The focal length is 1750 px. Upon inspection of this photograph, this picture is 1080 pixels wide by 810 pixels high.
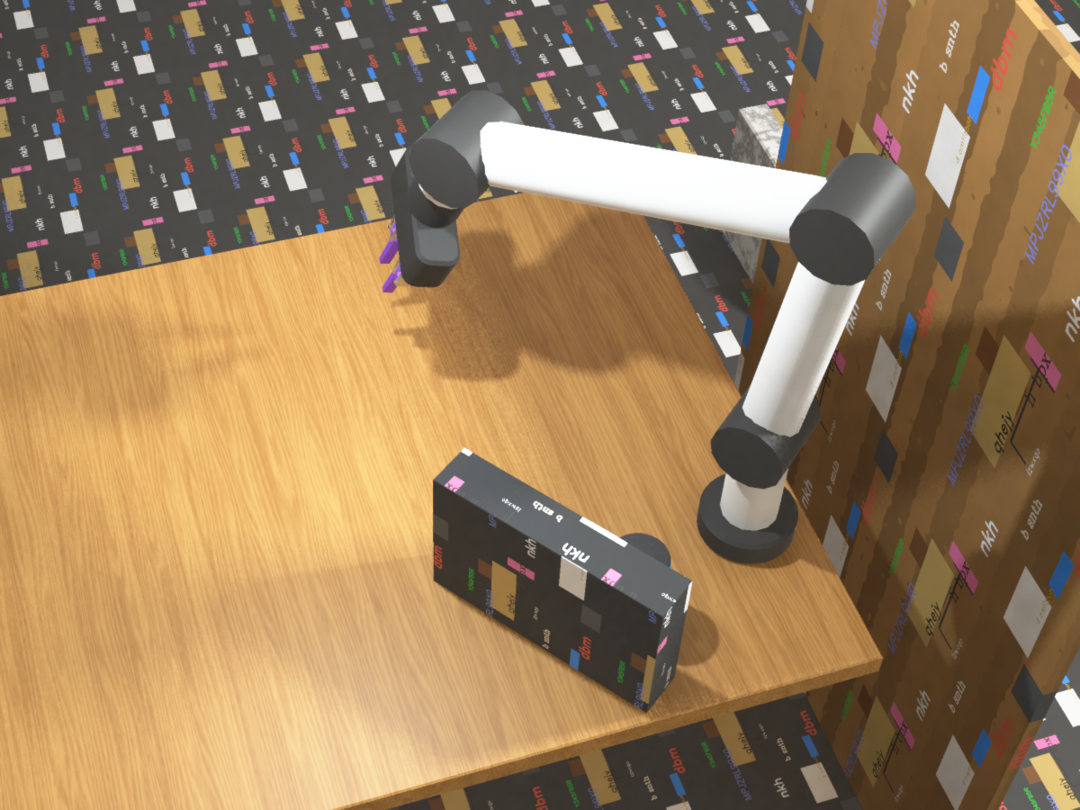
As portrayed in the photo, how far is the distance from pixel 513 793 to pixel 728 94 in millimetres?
1770

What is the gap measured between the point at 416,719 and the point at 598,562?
26.4 centimetres

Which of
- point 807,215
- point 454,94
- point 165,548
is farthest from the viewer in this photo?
point 454,94

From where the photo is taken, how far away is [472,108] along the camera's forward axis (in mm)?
1774

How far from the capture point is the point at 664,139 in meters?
3.72

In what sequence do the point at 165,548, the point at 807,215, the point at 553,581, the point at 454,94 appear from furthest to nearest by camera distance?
the point at 454,94 > the point at 165,548 > the point at 553,581 > the point at 807,215

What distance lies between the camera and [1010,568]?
2080 millimetres

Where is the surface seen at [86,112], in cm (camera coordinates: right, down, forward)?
(-95.9, -61.8, 370.0)

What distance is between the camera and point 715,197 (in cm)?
163.3

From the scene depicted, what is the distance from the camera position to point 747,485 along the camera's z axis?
1.86 meters

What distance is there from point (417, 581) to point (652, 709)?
29.7 centimetres

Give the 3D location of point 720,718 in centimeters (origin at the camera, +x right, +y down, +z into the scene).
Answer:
(28.9, 50.2, 279.9)

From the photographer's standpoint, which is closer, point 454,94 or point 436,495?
point 436,495

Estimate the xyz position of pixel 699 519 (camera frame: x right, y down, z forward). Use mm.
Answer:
(180, 129, 1966)

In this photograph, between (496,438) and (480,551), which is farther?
(496,438)

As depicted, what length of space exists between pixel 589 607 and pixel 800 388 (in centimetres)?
30.6

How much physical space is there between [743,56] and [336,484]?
2217mm

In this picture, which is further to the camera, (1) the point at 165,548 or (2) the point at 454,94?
(2) the point at 454,94

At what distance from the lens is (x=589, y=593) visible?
1.74m

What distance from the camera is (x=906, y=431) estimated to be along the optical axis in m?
2.27

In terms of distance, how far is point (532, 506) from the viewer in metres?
1.77

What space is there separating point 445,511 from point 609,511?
25.6 centimetres

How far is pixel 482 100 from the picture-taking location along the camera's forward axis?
5.850 ft
